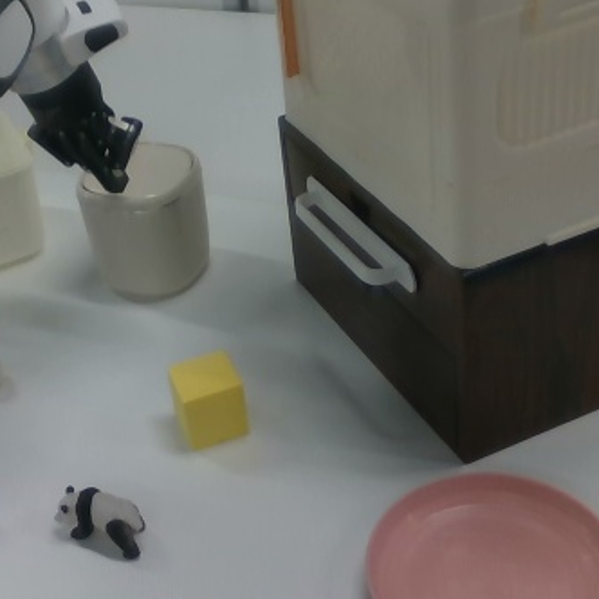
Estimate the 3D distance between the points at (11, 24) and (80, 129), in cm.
19.5
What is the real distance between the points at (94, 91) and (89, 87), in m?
0.011
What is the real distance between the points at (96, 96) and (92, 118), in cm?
2.2
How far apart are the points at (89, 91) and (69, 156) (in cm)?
11.3
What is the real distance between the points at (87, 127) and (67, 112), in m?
0.044
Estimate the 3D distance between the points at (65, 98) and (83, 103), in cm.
2.1
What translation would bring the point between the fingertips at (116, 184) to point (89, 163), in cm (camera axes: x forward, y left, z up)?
-3.8, 2.5, 2.0
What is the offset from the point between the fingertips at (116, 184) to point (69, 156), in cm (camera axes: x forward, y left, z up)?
-3.3, 4.6, 2.8
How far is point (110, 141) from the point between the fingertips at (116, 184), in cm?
6.7
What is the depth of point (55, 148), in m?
1.139
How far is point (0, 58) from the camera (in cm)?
90.1
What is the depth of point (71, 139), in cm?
110.7
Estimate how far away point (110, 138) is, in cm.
112.3
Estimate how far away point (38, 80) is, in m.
1.003
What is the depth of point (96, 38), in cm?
101.0
